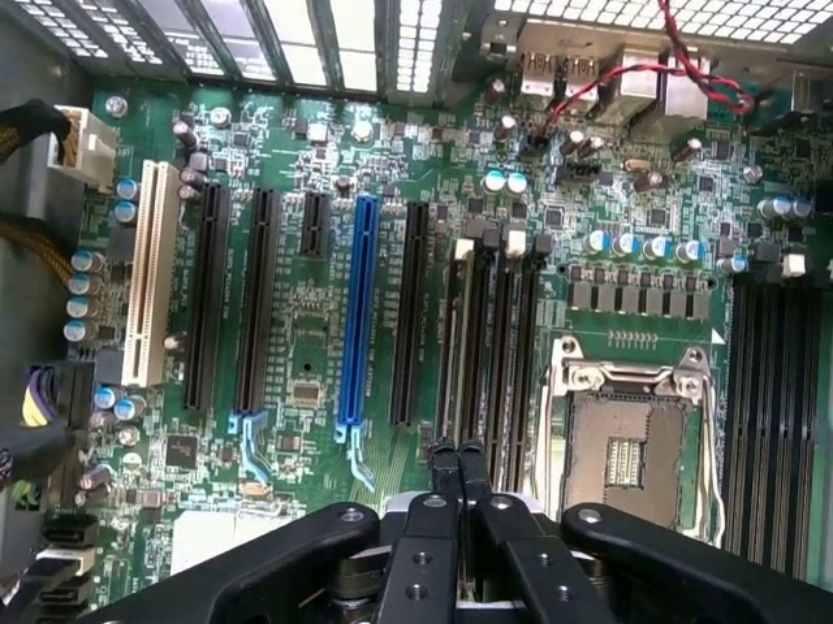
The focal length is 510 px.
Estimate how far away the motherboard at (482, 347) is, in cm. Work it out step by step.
Actual size ~ 27.7 cm
Edge pixels: (70, 342), (730, 351)
Size in the image = sqrt((730 - 70)**2 + (351 - 342)**2) = 660 px
Distance = focal length * actual size / size in the image = 510 * 27.7 / 660 = 21.4 cm
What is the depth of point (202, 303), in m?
0.202
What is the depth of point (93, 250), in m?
0.206
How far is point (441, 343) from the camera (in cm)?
21.4
